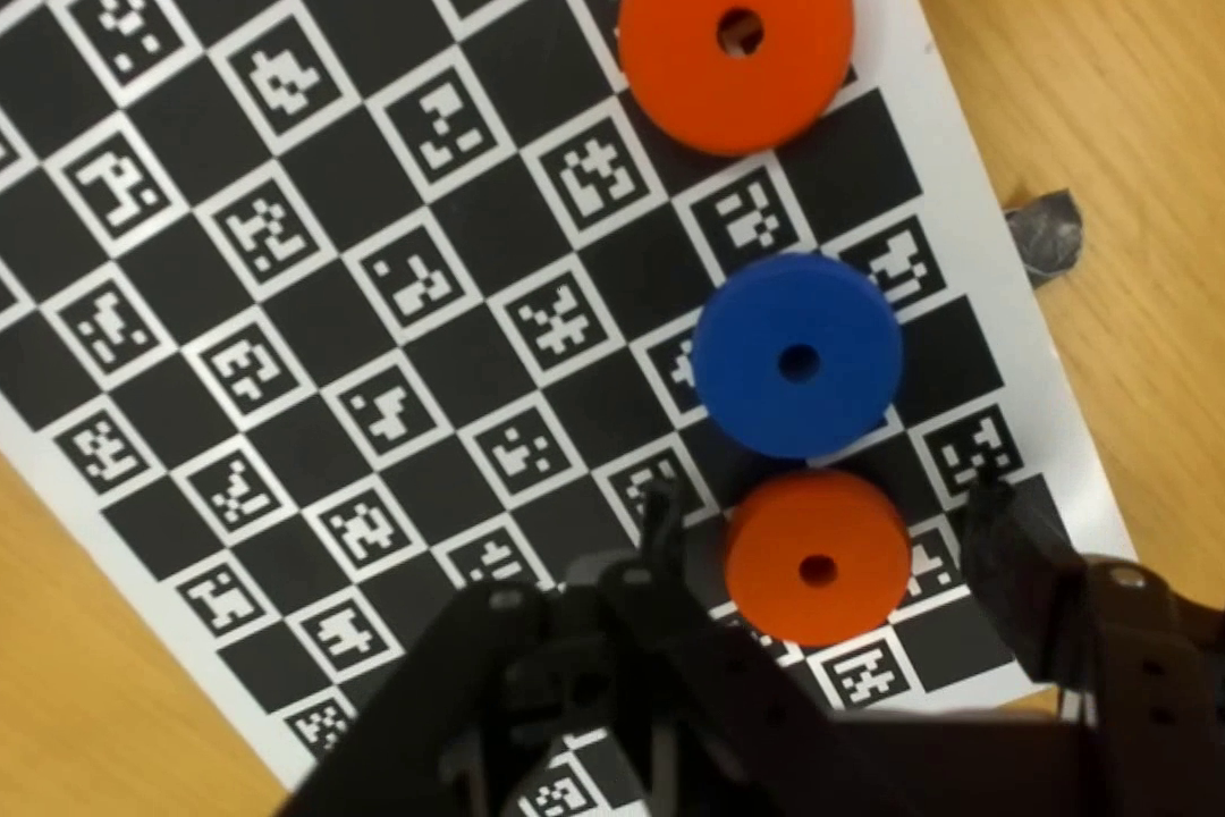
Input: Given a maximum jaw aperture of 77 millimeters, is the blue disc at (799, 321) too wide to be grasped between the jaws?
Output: no
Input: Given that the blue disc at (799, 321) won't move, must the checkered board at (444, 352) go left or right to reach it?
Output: right
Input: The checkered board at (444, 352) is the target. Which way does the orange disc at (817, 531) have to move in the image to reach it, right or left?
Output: left
